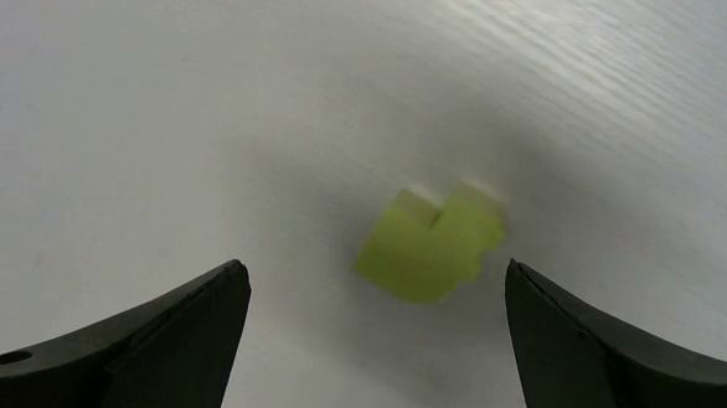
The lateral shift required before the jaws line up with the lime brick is 1.9 centimeters to the right.
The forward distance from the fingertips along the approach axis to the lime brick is 2.5 centimeters.
